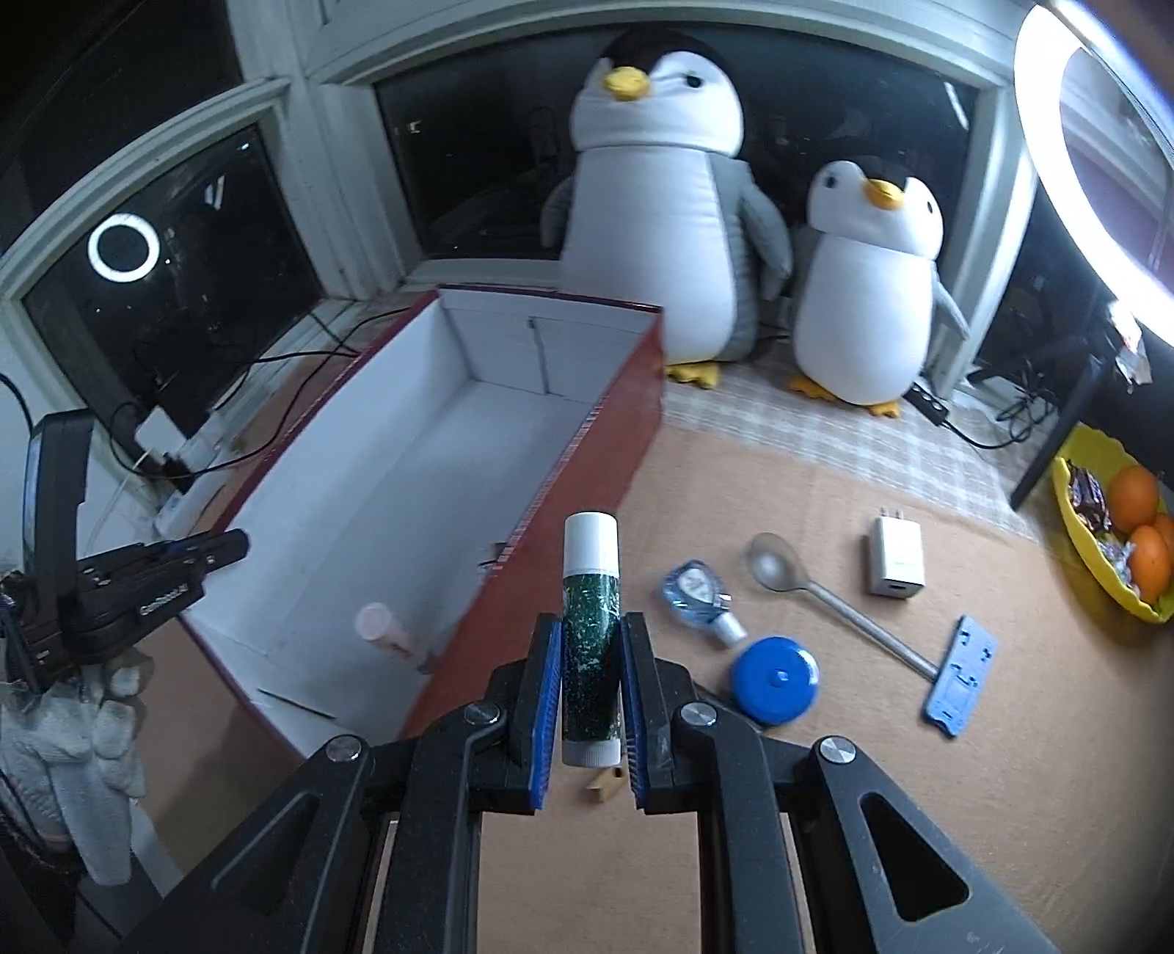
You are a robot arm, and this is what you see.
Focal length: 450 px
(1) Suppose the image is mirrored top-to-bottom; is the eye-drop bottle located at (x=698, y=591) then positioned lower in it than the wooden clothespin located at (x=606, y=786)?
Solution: Yes
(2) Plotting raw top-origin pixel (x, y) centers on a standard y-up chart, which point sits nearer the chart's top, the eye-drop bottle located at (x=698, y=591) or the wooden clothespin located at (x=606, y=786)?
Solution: The wooden clothespin
